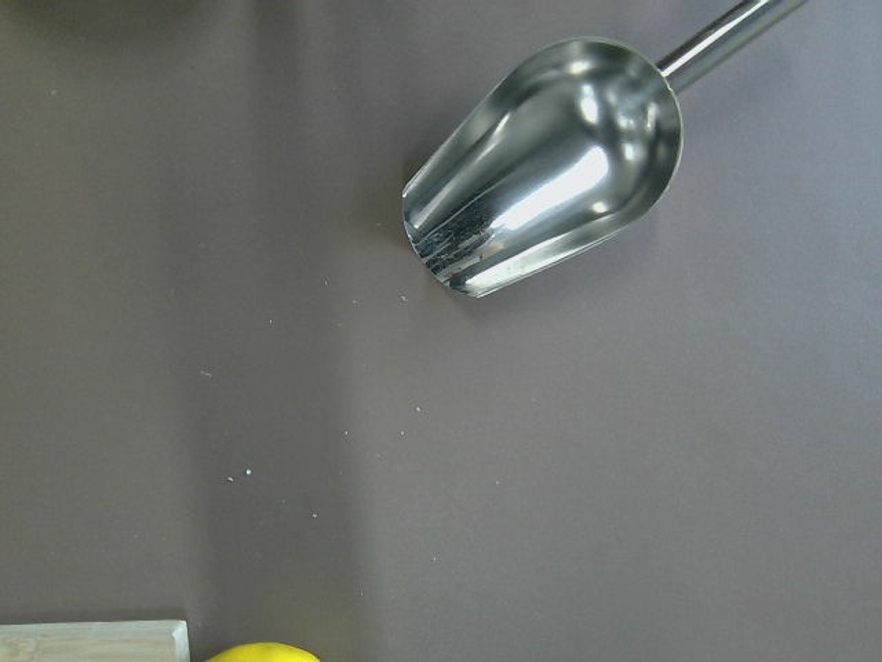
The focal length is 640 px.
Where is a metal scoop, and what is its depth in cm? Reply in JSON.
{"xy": [546, 166], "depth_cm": 32.4}
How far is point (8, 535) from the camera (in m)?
0.362
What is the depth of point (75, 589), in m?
0.364
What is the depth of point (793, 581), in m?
0.365
